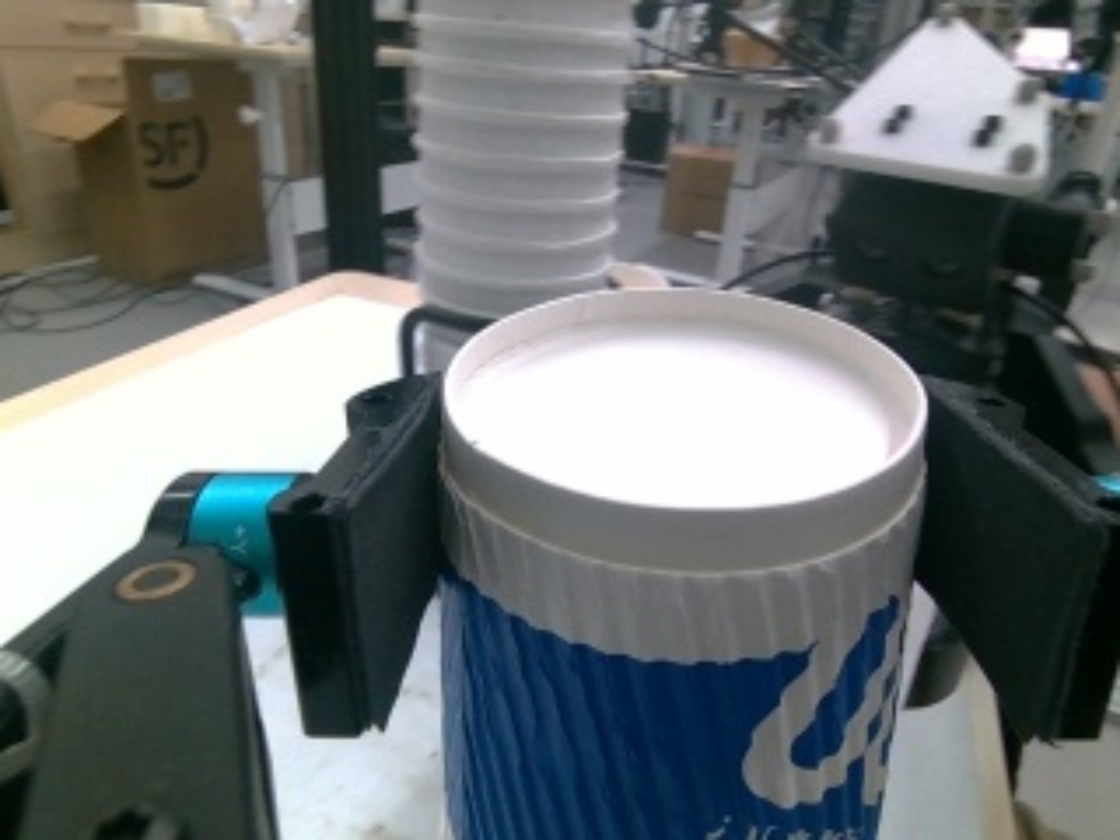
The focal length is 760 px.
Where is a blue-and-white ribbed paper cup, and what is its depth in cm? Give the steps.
Position in the image: (684, 467)
Opposite edges: (453, 565), (908, 565)
Apparent size = 908 - 453 = 455 px
Physical size: about 4.9 cm
Depth = focal length * physical size / apparent size = 760 * 4.9 / 455 = 8.2 cm
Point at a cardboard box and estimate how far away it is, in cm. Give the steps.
Position in the image: (166, 148)
Opposite edges: (137, 60), (165, 282)
Apparent size = sqrt((165 - 137)^2 + (282 - 60)^2) = 224 px
Physical size: about 62.0 cm
Depth = focal length * physical size / apparent size = 760 * 62.0 / 224 = 210.4 cm
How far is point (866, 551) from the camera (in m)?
0.07
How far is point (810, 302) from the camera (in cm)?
22.2
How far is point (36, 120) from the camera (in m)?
2.27
